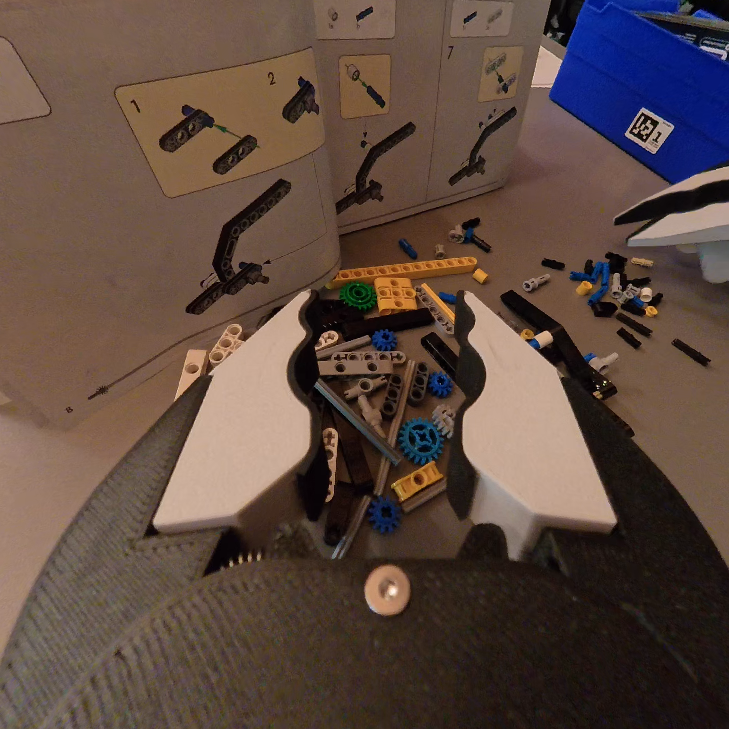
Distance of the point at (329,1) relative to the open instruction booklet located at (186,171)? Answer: They're about 10.6 centimeters apart.
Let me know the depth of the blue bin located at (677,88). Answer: 32.0 centimeters.
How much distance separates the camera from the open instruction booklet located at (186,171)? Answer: Roughly 14.3 centimeters from the viewpoint.
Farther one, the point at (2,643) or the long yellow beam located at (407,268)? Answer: The long yellow beam located at (407,268) is the farther one.
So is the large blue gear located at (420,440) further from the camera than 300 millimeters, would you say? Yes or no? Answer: No.
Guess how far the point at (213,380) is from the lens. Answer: Approximately 9.5 centimeters.
